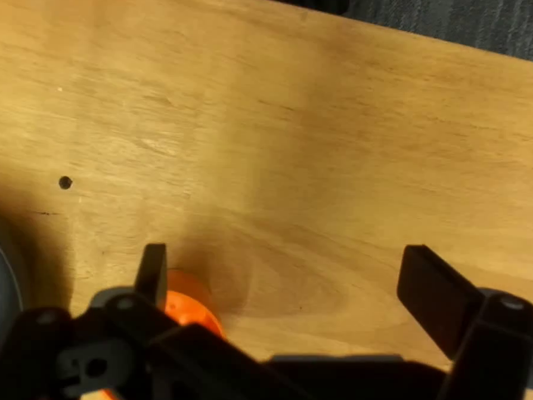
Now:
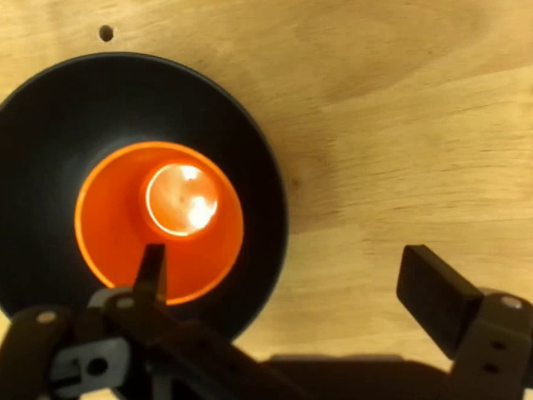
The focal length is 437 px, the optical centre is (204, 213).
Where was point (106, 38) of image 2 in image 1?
[63, 186]
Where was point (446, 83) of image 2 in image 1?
[304, 334]
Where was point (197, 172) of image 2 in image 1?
hidden
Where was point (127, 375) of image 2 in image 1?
on the gripper
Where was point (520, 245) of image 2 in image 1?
out of view
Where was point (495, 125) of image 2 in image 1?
hidden
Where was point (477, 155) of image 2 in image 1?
hidden
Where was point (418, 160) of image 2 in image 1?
hidden
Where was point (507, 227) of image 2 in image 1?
out of view
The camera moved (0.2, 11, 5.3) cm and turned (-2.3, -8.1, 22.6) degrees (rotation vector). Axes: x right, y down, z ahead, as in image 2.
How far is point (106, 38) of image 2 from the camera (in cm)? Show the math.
Match in image 1: (63, 186)
Lens distortion: small
Corrected for the turn = (63, 186) rotated by (2.3, 8.1, -22.6) degrees = (124, 213)
Shift in y = 213 - 38 = 175 px
Pixels from centre = 213 - 213 = 0 px
Depth = (focal length · move down - pixels from centre · move ahead) / shift = (437 · 11 - 0 · 5.3) / 175 = (4807 - 0) / 175 = 4807 / 175 = 27.5 cm
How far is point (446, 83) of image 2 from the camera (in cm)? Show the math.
Match in image 1: (304, 334)
Lens distortion: small
Corrected for the turn = (304, 334) rotated by (2.3, 8.1, -22.6) degrees = (407, 259)
Shift in y = 259 - 83 = 176 px
Pixels from centre = 259 - 213 = 46 px
Depth = (focal length · move down - pixels from centre · move ahead) / shift = (437 · 11 - 46 · 5.3) / 176 = (4807 - 243.8) / 176 = 4563.2 / 176 = 25.9 cm
